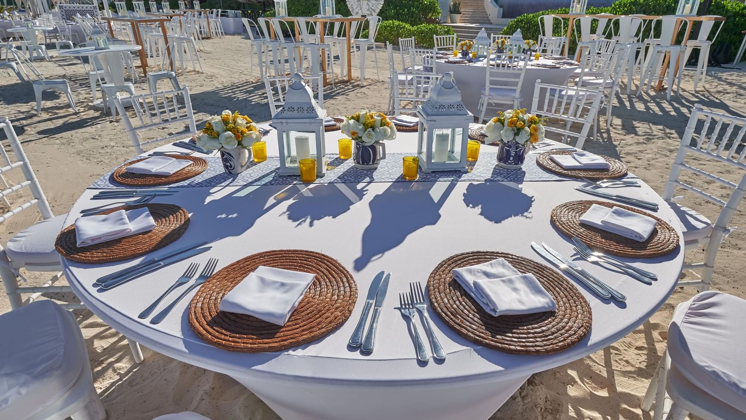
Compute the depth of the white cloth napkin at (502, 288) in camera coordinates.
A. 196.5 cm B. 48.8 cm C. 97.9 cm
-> C
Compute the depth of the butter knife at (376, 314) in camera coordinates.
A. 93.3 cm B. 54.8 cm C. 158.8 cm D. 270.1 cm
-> A
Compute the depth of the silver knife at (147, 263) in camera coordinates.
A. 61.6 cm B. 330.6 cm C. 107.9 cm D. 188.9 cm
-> C
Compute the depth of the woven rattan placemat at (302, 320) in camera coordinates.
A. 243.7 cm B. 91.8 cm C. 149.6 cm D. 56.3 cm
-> B
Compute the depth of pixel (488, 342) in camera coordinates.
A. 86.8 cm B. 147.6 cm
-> A
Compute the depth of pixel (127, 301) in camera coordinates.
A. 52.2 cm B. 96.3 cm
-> B
